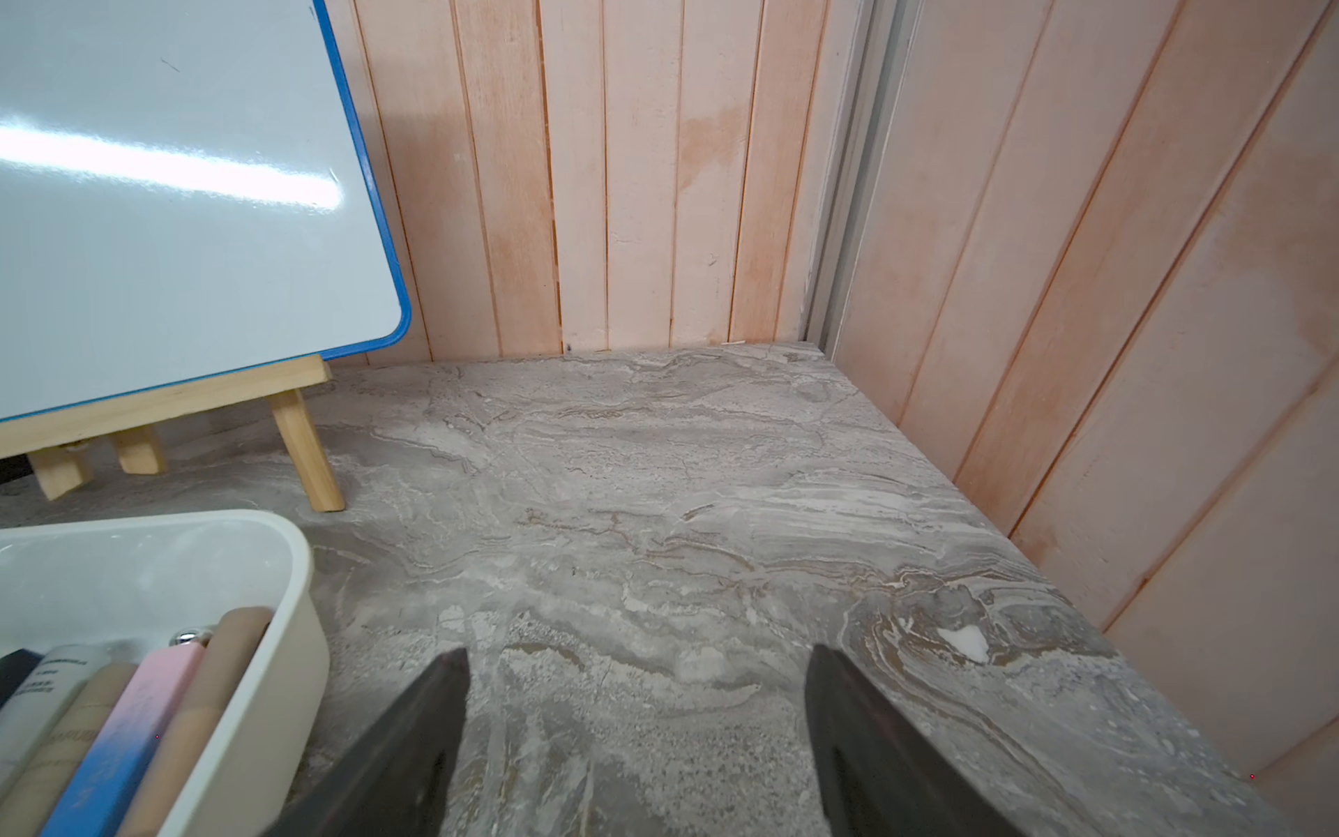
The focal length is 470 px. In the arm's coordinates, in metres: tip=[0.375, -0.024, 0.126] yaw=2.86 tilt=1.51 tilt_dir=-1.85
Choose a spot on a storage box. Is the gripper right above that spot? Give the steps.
Storage box: pixel (132, 579)
Going straight down, the gripper lands: below the picture
Gap right in the picture ≈ -0.235 m
Gap up in the picture ≈ 0.086 m
Picture right, in the arm's axes = (cos(yaw), sin(yaw)) = (cos(2.86), sin(2.86)) = (-0.961, 0.278)
Picture up, in the arm's axes = (-sin(yaw), cos(yaw)) = (-0.278, -0.961)
Move = gap right · picture right + gap up · picture up = -0.235 · (-0.961, 0.278) + 0.086 · (-0.278, -0.961) = (0.202, -0.148) m
Target = tip + move = (0.375, -0.024) + (0.202, -0.148) = (0.577, -0.172) m
Distance to move = √(0.202² + (-0.148)²) = 0.250 m
Lined up (within 0.02 m)? 0.250 ≥ 0.02, so no
